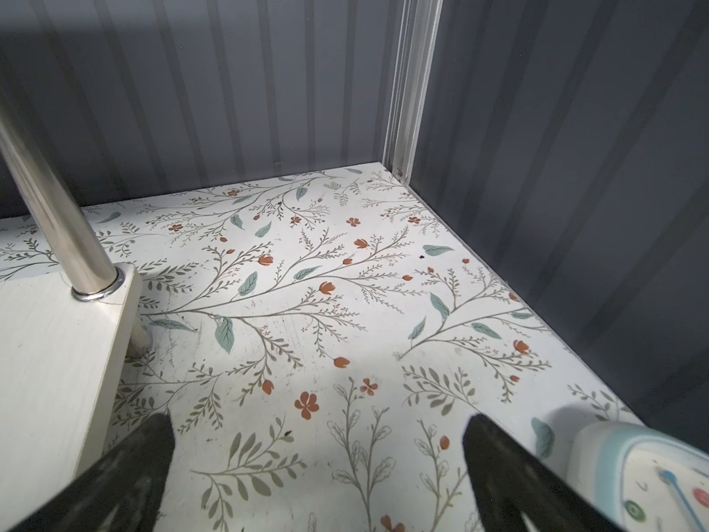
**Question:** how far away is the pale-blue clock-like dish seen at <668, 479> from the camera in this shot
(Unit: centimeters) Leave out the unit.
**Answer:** 17.1

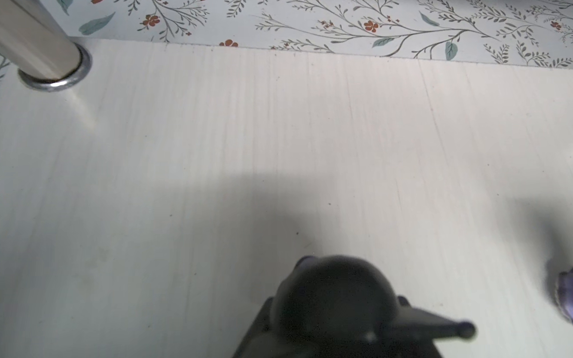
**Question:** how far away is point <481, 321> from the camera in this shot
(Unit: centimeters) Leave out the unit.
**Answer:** 13.1

